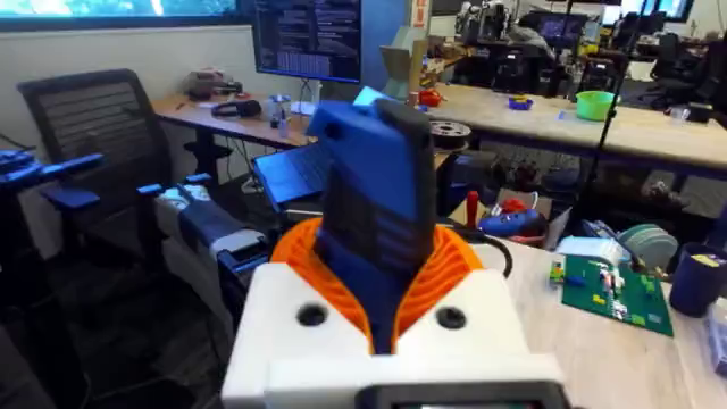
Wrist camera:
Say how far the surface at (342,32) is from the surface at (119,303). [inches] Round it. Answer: 62 in or so.
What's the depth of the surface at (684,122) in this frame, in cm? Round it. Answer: Looks like 230 cm.
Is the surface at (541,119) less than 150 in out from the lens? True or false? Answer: true
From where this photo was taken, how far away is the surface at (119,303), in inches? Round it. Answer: Depth: 74 in.
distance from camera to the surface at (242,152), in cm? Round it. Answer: Estimated at 293 cm.
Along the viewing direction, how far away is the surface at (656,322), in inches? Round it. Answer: 26 in from the camera.
